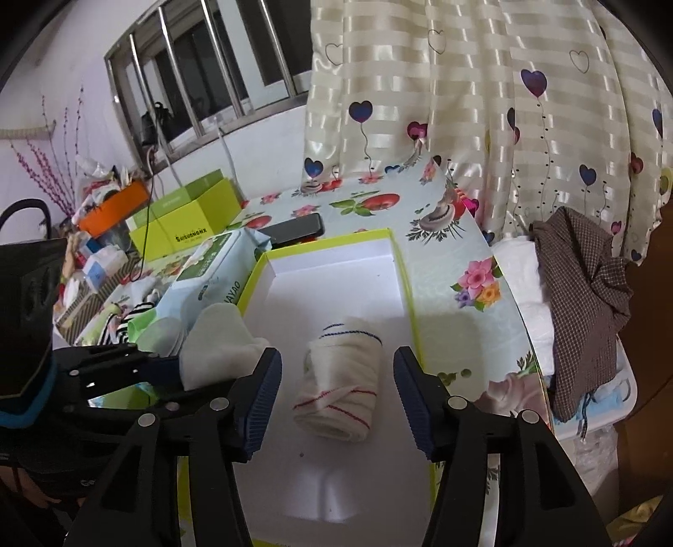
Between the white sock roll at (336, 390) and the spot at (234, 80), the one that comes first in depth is the white sock roll at (336, 390).
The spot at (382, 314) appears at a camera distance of 225 mm.
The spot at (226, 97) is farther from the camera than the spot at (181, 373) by 399 mm.
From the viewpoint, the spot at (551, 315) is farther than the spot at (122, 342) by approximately 48 mm.
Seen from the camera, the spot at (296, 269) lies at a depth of 308 mm.
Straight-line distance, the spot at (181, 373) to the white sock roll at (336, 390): 92 mm.
